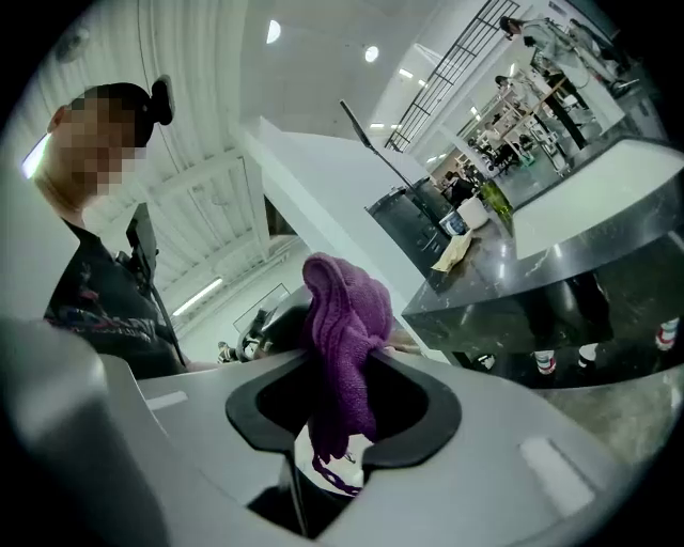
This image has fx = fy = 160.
> Verify: point column 407, row 159 has smaller depth from the camera than point column 423, row 268.
No.
> Please estimate how far point column 385, row 214 lies from point column 388, row 271. Roughly is fine.
Around 0.6 m.
> How far off is point column 374, row 266 from whoever took this picture? Roughly is fine.
It's 0.9 m away.
> distance camera point column 385, row 214
Roughly is fine.
It's 1.3 m away.
> In this picture, how far from the camera is point column 345, row 300? Roughly is fine.
It's about 0.1 m away.
> depth of point column 245, row 199
Roughly is fine.
Approximately 2.0 m.
> What distance is point column 388, row 271 from the camera at? Roughly is fine.
0.9 m or so.
> I need the actual distance from point column 245, row 199 to point column 345, row 300, not the on-screen one. Roughly is fine.
2.6 m
